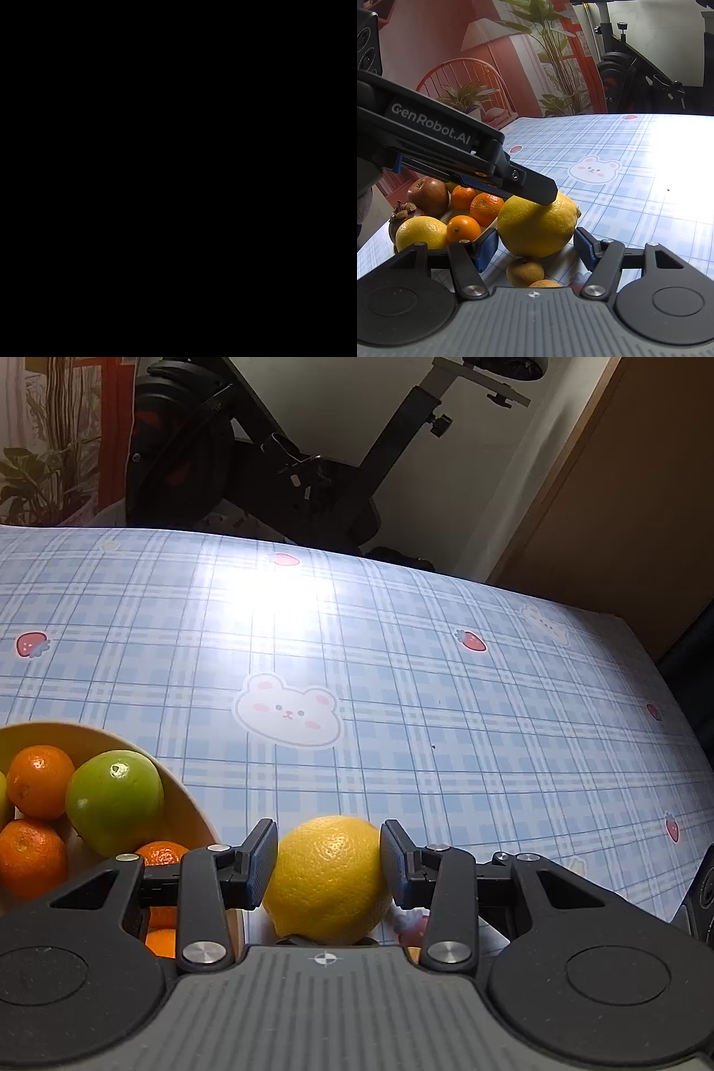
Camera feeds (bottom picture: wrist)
hey which is further back, the glossy blue checked tablecloth @ x=389, y=665 or the bowl @ x=179, y=794
A) the glossy blue checked tablecloth
B) the bowl
Answer: A
Find the real distance, not the image one, between the lemon @ x=329, y=879 and the bowl @ x=179, y=794.
A) 8.0 cm
B) 14.0 cm
C) 24.6 cm
D) 4.5 cm
Answer: A
What's the camera's distance to the lemon @ x=329, y=879?
A) 13.6 cm
B) 6.6 cm
C) 3.2 cm
D) 28.2 cm
Answer: A
